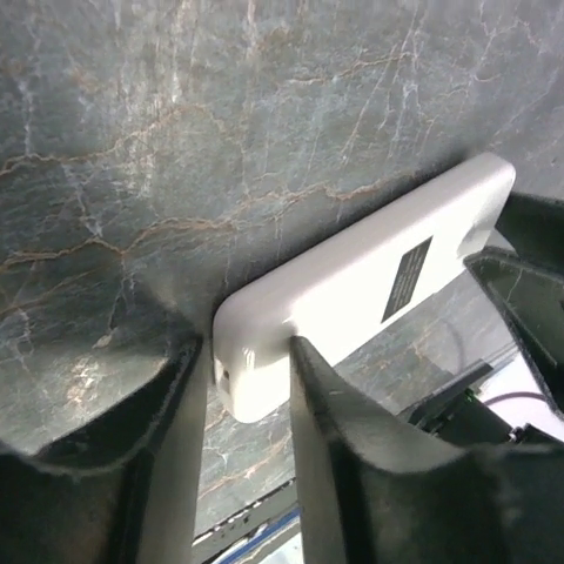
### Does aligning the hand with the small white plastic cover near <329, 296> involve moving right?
Yes

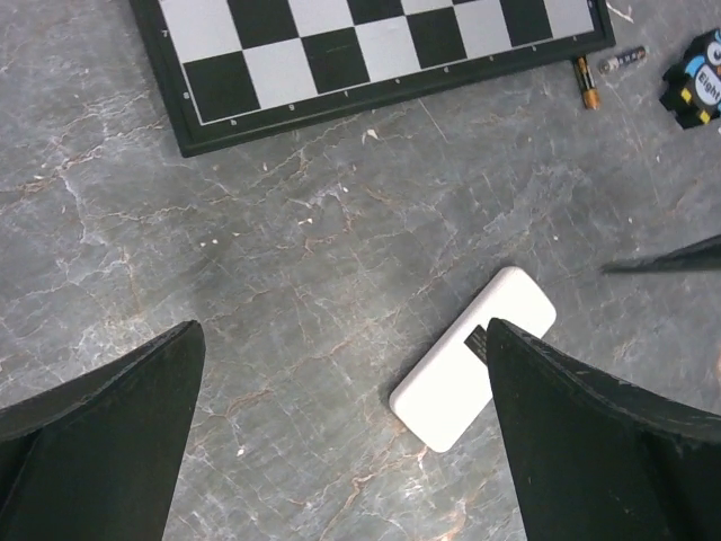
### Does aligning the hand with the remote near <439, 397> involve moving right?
Yes

